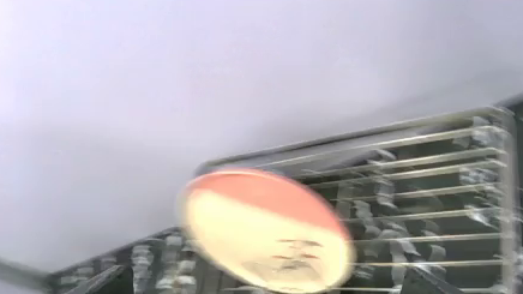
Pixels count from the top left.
Q: Is the fingertip distance to the plate at pixel (x=260, y=225) shorter than 8.6 in? Yes or no?
A: no
